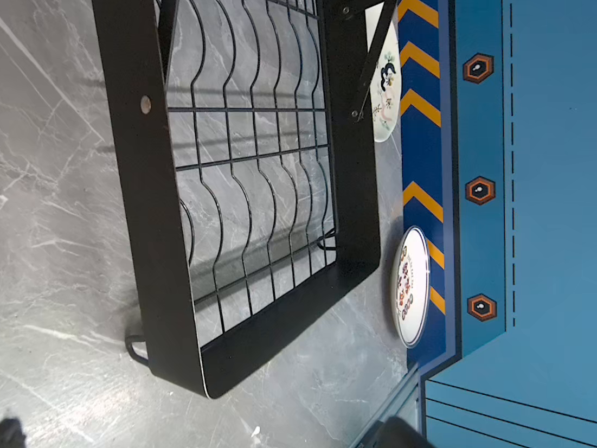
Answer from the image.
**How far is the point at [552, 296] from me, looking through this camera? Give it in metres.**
The depth is 0.717 m.

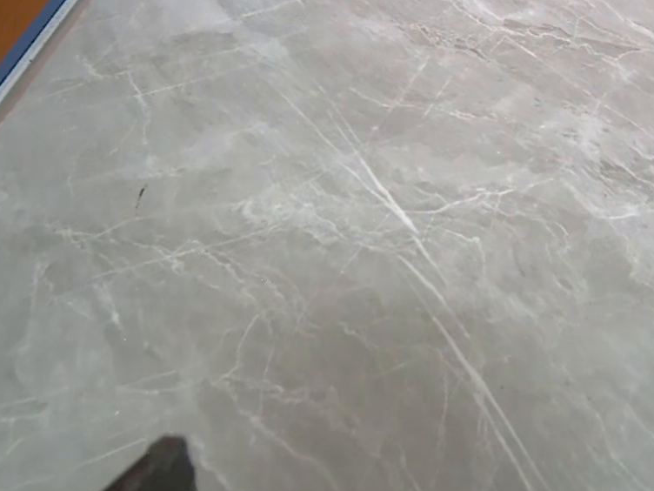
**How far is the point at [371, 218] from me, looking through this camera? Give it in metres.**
The depth is 0.223 m.

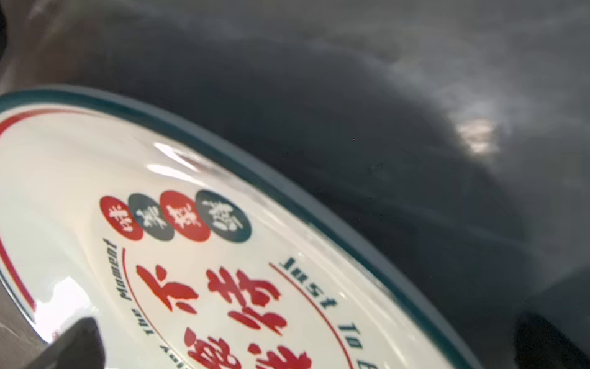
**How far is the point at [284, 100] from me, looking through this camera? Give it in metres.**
The depth is 0.095 m.

